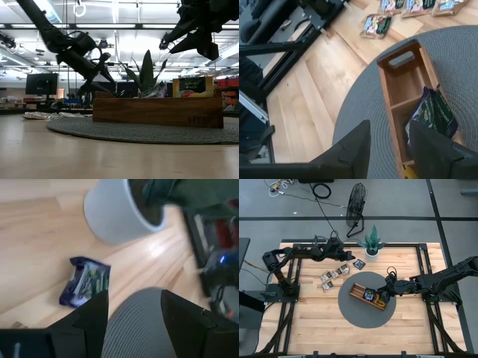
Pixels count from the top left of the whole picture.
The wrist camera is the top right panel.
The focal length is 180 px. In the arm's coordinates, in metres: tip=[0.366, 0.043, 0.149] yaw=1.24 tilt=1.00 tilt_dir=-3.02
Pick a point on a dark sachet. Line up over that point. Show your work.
Dark sachet: at (435, 112)
Where the gripper would land: (450, 160)
Offset right in the image ≈ 0.006 m, after correcting for the viewing angle (in raw pixels, the point is left of the landing spot)
Offset up in the image ≈ 0.043 m
Image right, in the arm's axes = (cos(yaw), sin(yaw)) = (cos(1.24), sin(1.24)) = (0.325, 0.946)
Image up, in the arm's axes = (-sin(yaw), cos(yaw)) = (-0.946, 0.325)
Move = offset right × image right + offset up × image up = 0.006 × (0.325, 0.946) + 0.043 × (-0.946, 0.325) = (-0.039, 0.020) m
Target = tip + move = (0.366, 0.043) + (-0.039, 0.020) = (0.327, 0.063) m
Distance to move = √((-0.039)² + 0.020²) = 0.044 m
Lined up before the move (within 0.02 m)? 0.044 ≥ 0.02, so no
